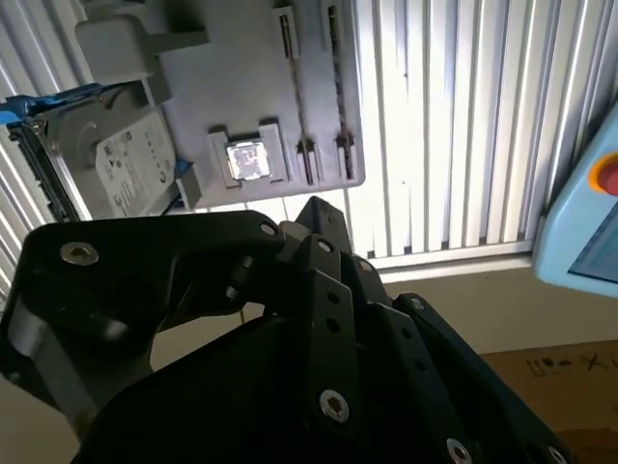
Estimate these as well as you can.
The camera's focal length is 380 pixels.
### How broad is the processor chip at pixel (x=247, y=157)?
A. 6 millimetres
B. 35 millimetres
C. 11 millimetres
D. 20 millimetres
B

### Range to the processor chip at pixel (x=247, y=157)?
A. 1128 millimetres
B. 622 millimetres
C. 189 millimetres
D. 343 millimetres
D

